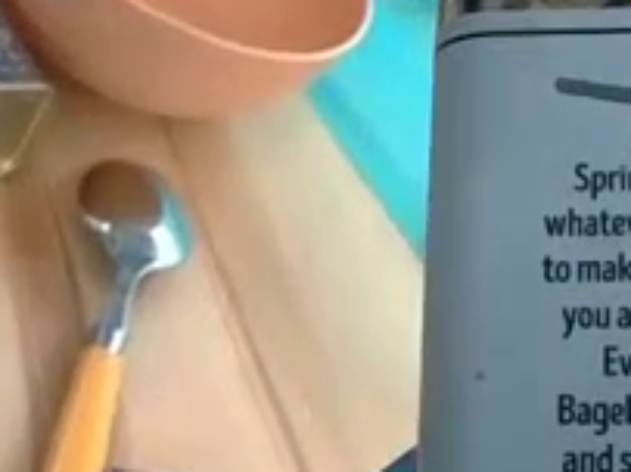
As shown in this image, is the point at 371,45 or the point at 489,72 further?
the point at 371,45

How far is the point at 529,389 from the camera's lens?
80 millimetres

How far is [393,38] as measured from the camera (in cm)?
55.8

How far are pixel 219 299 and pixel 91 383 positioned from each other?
71 mm

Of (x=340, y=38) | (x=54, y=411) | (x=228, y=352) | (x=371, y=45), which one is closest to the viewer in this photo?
(x=54, y=411)

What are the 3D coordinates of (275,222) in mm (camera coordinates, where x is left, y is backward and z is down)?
(14, -438, -5)

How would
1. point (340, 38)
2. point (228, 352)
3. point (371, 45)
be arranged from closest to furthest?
1. point (228, 352)
2. point (340, 38)
3. point (371, 45)

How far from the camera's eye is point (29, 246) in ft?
1.217

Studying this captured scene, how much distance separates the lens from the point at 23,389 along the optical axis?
1.099ft

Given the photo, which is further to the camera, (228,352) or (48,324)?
(228,352)

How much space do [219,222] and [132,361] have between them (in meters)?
0.081

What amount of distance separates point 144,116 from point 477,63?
0.360 metres

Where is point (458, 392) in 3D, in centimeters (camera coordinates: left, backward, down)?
(-1.1, -8.2, 1.3)

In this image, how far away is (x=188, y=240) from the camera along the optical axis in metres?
0.401

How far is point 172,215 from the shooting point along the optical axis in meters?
0.404

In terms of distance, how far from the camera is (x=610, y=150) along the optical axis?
83 millimetres

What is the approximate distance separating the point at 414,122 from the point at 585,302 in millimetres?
429

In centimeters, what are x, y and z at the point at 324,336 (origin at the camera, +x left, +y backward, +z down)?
(-0.5, -41.0, 4.0)

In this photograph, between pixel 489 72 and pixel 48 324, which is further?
pixel 48 324

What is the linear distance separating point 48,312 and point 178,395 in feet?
0.159

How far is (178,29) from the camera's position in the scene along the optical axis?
0.363 m

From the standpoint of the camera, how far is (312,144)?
1.583 feet

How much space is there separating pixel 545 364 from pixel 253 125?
39.7 centimetres
